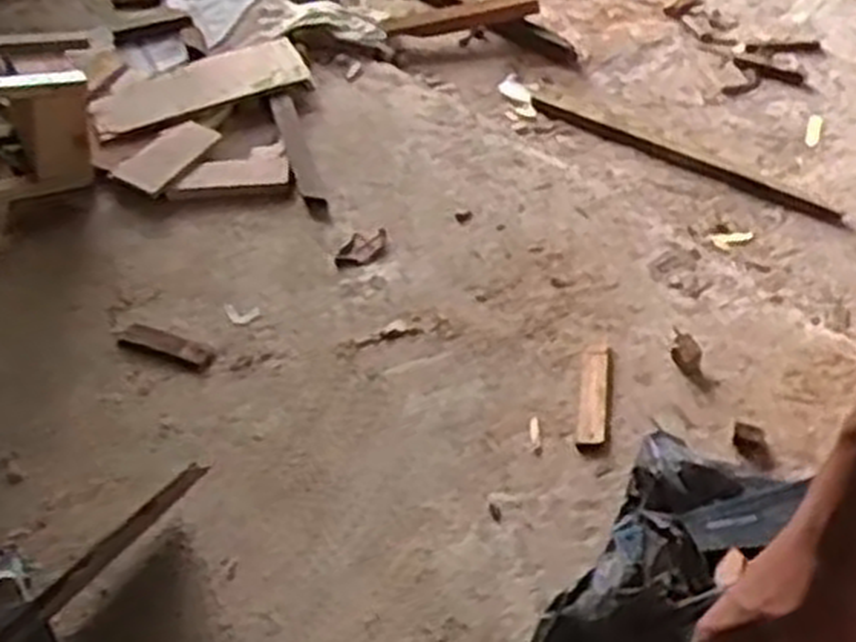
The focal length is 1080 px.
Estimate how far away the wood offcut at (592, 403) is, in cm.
112.3
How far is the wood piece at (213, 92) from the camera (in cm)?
147.8
